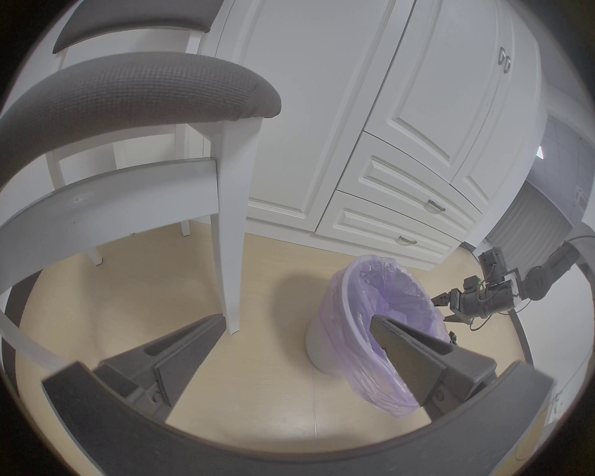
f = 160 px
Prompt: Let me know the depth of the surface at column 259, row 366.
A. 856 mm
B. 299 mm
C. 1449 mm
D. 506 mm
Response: B. 299 mm

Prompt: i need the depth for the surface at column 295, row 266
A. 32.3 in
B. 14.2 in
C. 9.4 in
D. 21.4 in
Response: D. 21.4 in

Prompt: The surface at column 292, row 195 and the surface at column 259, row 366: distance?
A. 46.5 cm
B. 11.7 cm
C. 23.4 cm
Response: A. 46.5 cm

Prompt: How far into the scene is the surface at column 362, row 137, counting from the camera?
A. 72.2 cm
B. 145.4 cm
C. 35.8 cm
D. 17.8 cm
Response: C. 35.8 cm

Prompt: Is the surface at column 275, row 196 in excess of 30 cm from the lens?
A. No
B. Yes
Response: B. Yes

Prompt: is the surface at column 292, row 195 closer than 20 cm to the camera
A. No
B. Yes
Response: A. No

